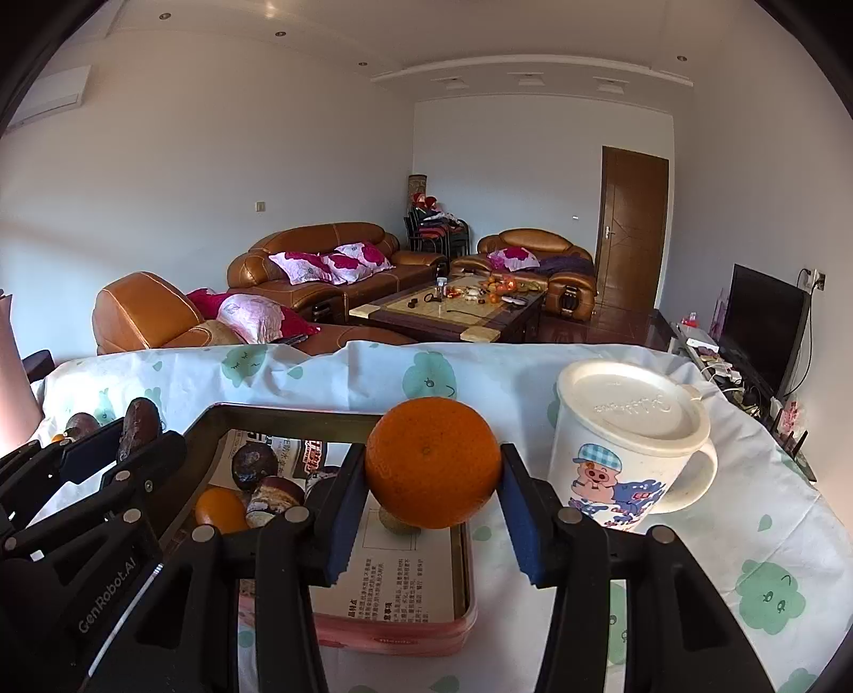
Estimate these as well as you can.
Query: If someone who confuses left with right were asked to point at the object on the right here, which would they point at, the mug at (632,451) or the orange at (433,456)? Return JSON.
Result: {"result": "the orange"}
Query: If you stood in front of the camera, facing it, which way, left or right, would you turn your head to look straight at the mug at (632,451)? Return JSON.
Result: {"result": "left"}
